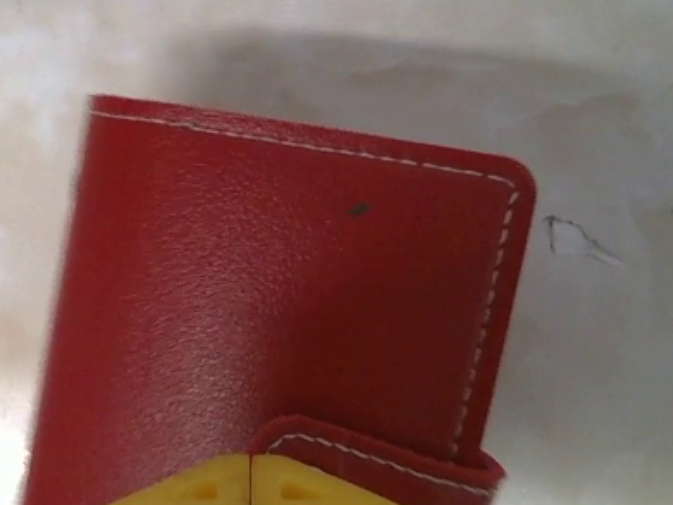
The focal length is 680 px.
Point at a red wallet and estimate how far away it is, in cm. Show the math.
Location: (284, 288)
Endpoints: (58, 315), (492, 382)
Apparent size = √((492 − 58)² + (382 − 315)²) = 439 px
Real size ≈ 6.9 cm
Depth = focal length × real size / apparent size = 680 × 6.9 / 439 = 10.7 cm
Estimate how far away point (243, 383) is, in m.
0.101
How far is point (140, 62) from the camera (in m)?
0.151
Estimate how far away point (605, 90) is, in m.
0.136
